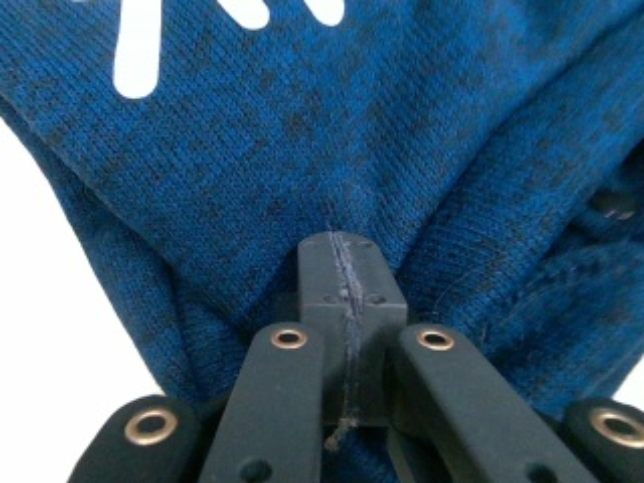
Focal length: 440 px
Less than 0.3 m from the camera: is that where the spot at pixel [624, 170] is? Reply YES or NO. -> YES
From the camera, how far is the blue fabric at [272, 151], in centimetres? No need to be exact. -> I'd estimate 11 cm.
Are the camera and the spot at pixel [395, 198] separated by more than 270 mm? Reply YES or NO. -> NO
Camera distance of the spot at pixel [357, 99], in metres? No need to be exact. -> About 0.12 m from the camera.
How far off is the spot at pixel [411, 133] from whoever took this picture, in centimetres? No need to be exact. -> Looks like 13 cm.
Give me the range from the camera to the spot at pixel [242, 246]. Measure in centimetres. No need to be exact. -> Maybe 11 cm.
